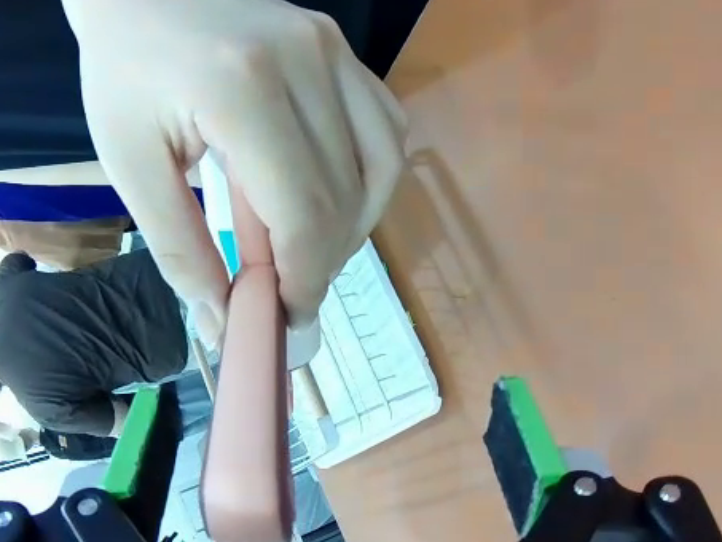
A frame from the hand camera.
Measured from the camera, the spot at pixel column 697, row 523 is 9 cm away.
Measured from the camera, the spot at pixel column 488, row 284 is 50 cm away.
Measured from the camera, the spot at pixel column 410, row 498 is 71 cm away.
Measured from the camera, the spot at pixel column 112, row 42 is 19 cm away.
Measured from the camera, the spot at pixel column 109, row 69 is 19 cm away.
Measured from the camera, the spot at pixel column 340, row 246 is 21 cm away.
